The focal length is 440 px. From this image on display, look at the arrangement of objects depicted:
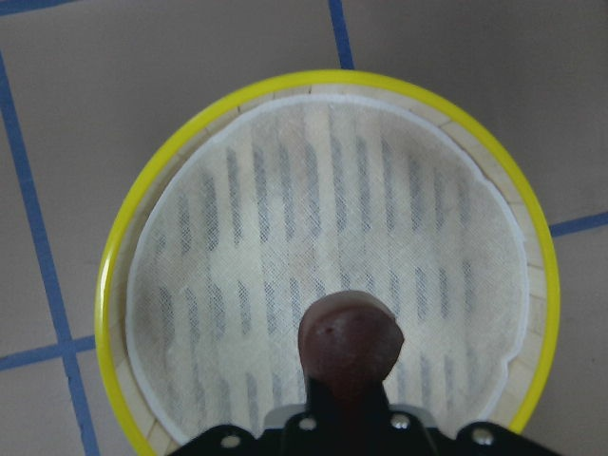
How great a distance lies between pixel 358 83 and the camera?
0.194 meters

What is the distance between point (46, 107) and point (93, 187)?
6.3cm

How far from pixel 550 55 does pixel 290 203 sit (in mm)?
252

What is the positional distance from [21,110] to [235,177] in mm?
193

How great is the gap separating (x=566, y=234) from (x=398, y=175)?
0.197m

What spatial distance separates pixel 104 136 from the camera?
305 mm

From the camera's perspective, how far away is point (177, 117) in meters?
0.309

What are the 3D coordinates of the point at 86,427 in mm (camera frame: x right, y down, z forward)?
(-156, 141, 308)

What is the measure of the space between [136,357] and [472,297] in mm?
169

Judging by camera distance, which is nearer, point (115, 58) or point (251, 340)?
point (251, 340)

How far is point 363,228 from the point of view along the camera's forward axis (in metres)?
0.229

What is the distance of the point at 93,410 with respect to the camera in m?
0.308

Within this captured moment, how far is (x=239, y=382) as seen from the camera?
22.9cm

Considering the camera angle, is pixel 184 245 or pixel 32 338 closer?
pixel 184 245

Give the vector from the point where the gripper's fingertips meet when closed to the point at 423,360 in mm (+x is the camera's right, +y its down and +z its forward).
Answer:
(48, 11, 68)

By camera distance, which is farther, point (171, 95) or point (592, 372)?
point (592, 372)

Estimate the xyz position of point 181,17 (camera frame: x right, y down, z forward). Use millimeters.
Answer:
(-89, -147, 308)

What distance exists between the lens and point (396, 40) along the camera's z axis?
32.2 cm

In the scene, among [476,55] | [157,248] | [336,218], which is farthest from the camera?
[476,55]

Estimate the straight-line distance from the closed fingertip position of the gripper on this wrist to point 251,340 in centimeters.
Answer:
8.3

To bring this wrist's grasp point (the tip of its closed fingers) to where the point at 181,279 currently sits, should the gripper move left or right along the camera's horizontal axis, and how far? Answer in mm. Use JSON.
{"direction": "left", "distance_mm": 73}

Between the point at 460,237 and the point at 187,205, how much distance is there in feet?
0.446

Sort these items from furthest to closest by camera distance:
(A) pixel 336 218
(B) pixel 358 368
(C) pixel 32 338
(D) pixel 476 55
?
(D) pixel 476 55 → (C) pixel 32 338 → (A) pixel 336 218 → (B) pixel 358 368

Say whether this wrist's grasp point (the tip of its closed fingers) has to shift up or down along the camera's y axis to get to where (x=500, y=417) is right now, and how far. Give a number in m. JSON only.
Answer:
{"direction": "down", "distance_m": 0.037}

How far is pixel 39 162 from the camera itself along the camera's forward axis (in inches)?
11.86

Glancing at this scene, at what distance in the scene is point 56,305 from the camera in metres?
0.304

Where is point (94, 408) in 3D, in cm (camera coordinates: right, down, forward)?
(-15.0, 12.7, 30.8)
